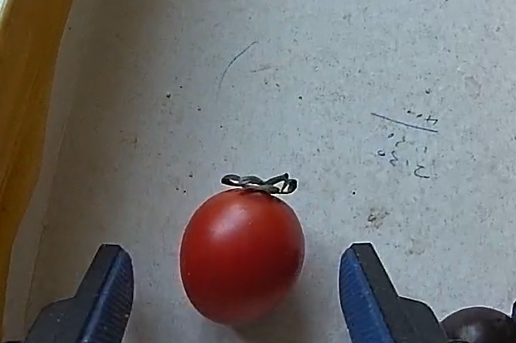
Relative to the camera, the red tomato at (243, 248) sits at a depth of 0.112 m.
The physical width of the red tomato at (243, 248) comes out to 0.029 m.
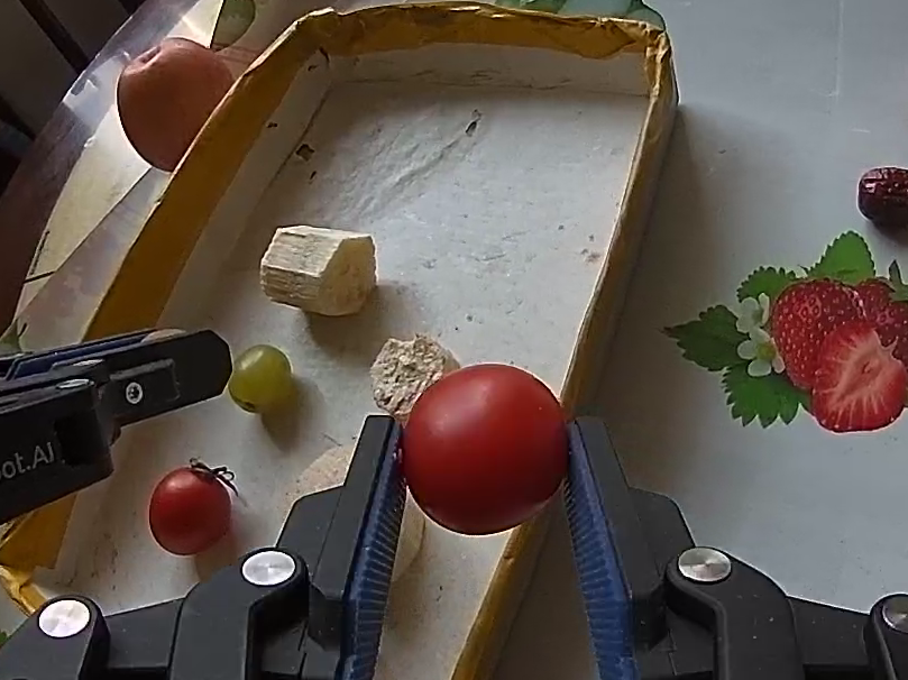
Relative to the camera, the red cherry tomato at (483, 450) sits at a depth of 0.108 m.
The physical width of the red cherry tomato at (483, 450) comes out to 0.028 m.
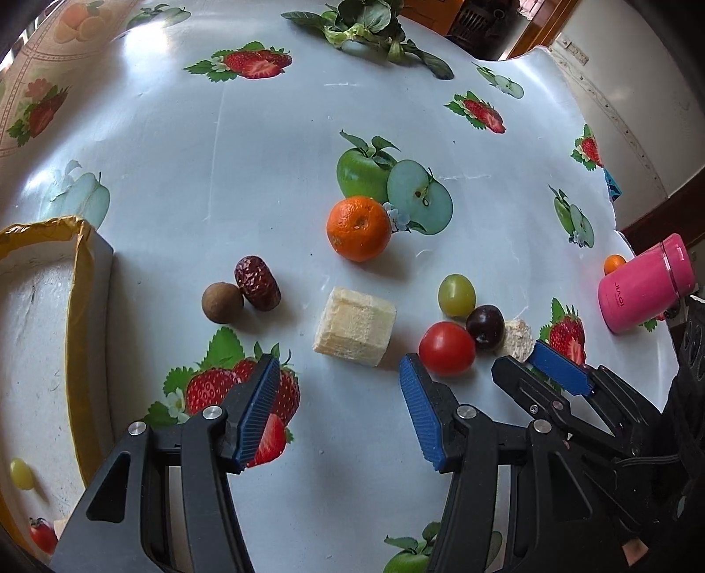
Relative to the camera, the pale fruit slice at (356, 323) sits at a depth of 0.117 m.
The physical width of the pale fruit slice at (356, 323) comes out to 0.032 m.
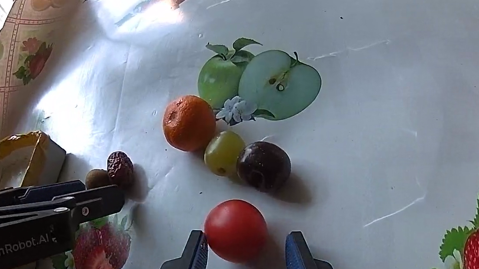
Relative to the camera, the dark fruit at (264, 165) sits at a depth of 0.133 m.
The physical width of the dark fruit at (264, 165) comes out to 0.027 m.
